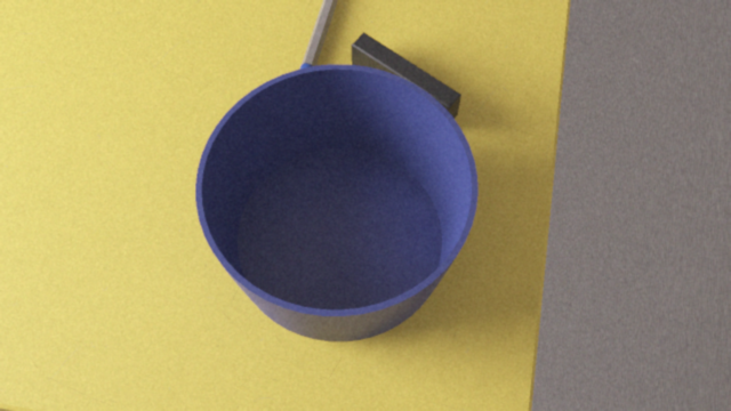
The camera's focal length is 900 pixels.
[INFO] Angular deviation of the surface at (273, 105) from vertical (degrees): 7
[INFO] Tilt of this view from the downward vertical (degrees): 26
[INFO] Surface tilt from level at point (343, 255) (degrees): 0
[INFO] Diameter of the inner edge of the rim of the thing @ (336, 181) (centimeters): 13
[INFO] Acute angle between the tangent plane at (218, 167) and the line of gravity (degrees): 7
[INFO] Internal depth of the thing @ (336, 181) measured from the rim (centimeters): 7
